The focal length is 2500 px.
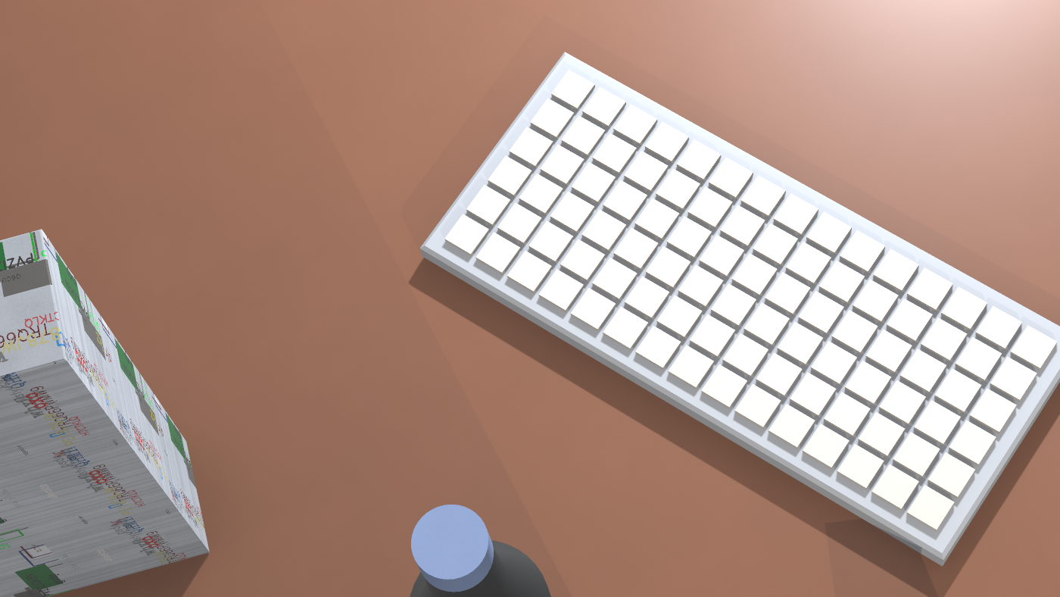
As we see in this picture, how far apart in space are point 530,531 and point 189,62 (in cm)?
32.0

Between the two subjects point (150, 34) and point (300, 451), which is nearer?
point (300, 451)

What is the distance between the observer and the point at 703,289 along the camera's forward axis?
122.1cm

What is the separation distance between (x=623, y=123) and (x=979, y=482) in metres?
0.255

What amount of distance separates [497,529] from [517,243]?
0.145 m

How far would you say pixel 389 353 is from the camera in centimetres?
124.4

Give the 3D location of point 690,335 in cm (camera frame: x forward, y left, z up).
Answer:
(121.6, -7.8, -1.8)

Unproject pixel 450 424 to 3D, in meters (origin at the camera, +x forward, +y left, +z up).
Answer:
(1.225, 0.039, -0.062)

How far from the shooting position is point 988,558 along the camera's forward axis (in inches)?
46.12

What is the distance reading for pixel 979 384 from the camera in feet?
3.896

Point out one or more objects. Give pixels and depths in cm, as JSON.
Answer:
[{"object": "keyboard", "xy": [753, 304], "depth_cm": 121.7}]

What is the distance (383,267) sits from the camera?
1.262m

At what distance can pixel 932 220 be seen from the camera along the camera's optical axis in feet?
4.072

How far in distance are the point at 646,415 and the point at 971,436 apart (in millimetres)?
156

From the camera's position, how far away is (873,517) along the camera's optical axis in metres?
1.172

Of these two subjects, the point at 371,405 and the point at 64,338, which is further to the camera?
the point at 371,405

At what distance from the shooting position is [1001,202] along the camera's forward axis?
1241 millimetres

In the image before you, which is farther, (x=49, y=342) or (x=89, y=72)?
(x=89, y=72)
